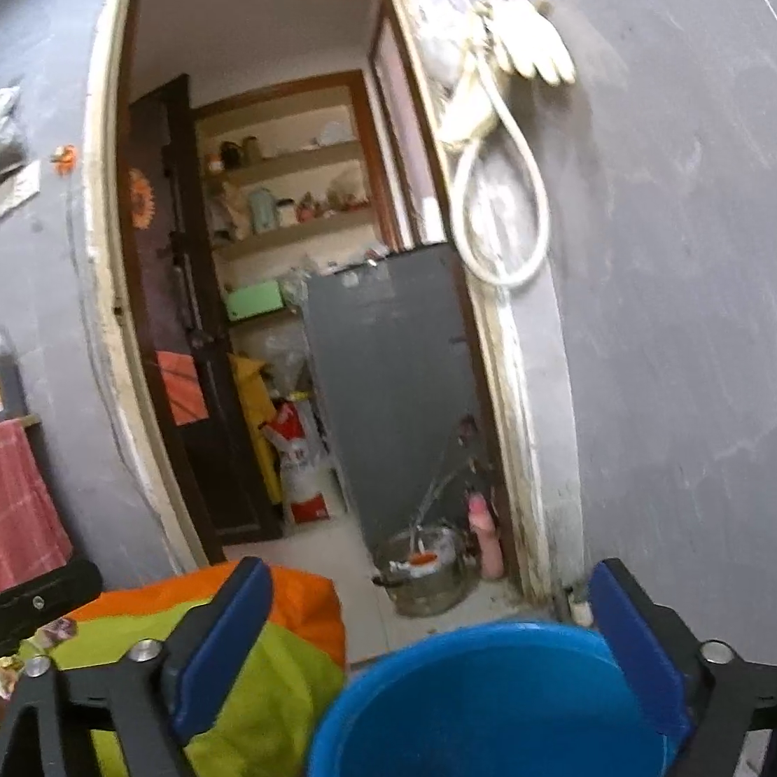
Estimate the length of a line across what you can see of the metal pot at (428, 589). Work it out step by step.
Physical size ~ 22.1 cm
Opposite edges: (373, 582), (463, 564)
Size in the image = sqrt((463 - 373)**2 + (582 - 564)**2) = 92 px
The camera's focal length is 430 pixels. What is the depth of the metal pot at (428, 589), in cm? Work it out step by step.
Depth = focal length * physical size / size in the image = 430 * 22.1 / 92 = 103.3 cm
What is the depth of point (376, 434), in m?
1.144
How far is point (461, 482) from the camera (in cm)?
117.1
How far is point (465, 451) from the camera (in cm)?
118.0
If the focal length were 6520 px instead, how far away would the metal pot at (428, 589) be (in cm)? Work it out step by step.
Depth = focal length * physical size / size in the image = 6520 * 22.1 / 92 = 1566.2 cm
